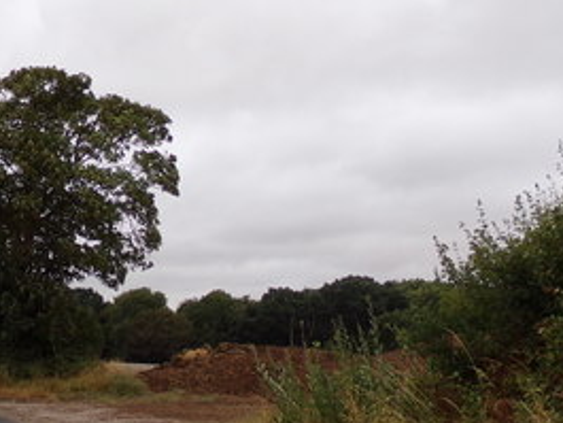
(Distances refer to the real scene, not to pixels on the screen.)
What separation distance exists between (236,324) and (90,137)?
42.6 metres

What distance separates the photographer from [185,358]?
3132cm

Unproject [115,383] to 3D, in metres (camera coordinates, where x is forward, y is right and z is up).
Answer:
(28.77, -5.39, -5.63)

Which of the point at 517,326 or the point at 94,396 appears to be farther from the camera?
the point at 94,396

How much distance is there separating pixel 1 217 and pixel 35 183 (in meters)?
2.00

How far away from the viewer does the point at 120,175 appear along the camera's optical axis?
29.6 metres

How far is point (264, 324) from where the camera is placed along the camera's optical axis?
217ft

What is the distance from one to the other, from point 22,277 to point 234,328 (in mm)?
41535

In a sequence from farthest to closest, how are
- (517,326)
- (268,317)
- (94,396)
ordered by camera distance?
(268,317) > (94,396) > (517,326)

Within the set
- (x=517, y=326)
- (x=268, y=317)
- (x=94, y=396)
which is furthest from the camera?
(x=268, y=317)

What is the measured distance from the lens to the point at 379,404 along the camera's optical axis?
9.64 metres

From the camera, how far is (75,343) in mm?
31626

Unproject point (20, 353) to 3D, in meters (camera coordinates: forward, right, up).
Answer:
(31.78, -9.53, -5.20)

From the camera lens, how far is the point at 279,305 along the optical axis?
65348 millimetres

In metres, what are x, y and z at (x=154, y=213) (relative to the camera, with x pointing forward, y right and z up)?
(30.67, -4.37, -0.07)

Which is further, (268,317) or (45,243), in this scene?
(268,317)

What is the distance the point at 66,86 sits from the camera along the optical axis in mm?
30458

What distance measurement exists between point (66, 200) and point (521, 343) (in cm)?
2230

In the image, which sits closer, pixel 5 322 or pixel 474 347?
pixel 474 347

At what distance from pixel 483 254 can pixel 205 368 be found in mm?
20400

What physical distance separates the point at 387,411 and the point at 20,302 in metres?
23.9

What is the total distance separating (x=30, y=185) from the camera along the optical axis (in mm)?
29298

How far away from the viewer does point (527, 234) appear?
32.3ft
